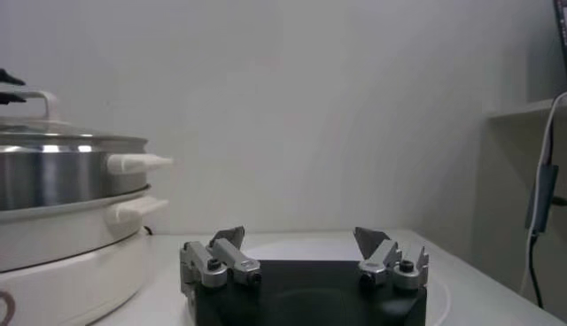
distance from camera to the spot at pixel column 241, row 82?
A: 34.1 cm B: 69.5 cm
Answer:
B
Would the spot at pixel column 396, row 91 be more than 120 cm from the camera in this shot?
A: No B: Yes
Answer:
A
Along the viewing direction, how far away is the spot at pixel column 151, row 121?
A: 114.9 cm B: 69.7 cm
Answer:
B
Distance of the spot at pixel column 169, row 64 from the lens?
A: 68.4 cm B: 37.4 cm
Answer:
A
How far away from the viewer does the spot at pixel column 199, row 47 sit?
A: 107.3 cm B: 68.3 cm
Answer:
B
